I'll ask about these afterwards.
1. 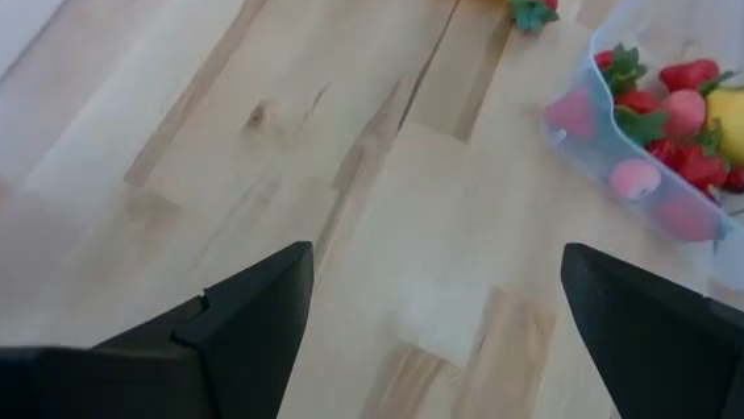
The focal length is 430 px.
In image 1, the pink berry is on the right.
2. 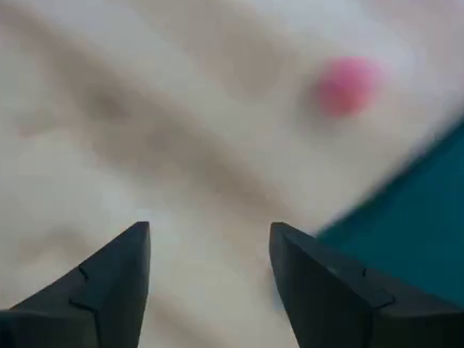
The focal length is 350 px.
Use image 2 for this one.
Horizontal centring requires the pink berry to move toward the left.
